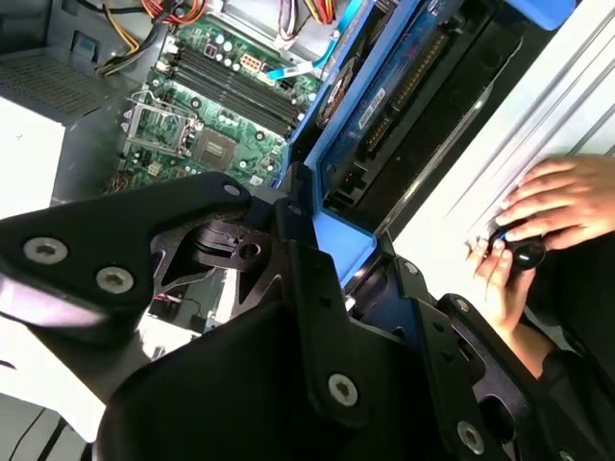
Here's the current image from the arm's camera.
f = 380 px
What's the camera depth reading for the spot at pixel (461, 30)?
Close to 11.4cm.
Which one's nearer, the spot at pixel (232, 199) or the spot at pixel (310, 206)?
Should be the spot at pixel (232, 199).
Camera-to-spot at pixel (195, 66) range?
Looks like 38.3cm.
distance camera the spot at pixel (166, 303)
About 36.8cm from the camera.
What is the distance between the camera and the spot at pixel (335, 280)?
Approximately 9.2cm.
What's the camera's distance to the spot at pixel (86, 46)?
Estimated at 38.7cm.
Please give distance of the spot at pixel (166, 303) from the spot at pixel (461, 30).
Somewhere around 33.9cm.
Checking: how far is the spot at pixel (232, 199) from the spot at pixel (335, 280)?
About 3.8cm, straight-line.
